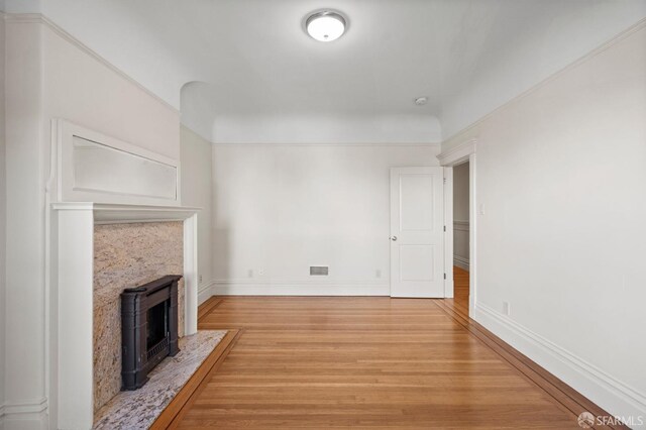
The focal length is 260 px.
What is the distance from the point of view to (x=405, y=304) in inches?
150

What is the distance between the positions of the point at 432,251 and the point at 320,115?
2.74 metres

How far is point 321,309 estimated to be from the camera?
11.8 ft

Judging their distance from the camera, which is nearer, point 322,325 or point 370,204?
point 322,325

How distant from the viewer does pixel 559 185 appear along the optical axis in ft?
6.73

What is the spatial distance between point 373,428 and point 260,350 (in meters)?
1.27

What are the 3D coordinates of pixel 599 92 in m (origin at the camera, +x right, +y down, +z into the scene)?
(1.85, -0.82, 1.76)

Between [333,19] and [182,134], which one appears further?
[182,134]

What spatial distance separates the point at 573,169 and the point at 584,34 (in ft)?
3.03

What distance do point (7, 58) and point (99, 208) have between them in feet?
3.14

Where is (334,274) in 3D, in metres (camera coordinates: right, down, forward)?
(0.19, 0.95, 4.23)

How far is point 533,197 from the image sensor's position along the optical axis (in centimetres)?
231

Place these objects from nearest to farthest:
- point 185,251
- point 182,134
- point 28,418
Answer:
point 28,418, point 185,251, point 182,134

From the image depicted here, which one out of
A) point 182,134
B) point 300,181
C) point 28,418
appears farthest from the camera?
point 300,181

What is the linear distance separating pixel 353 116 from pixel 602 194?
10.2ft

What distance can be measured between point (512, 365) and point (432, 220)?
218cm

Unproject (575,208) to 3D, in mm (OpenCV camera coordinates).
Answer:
(1845, -48, 1915)

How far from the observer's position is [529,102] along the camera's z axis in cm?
234

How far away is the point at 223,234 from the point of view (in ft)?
13.9

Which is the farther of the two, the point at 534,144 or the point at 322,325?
the point at 322,325

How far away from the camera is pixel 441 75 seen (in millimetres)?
2883

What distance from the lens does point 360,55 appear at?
8.27 feet

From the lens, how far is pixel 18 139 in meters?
1.47
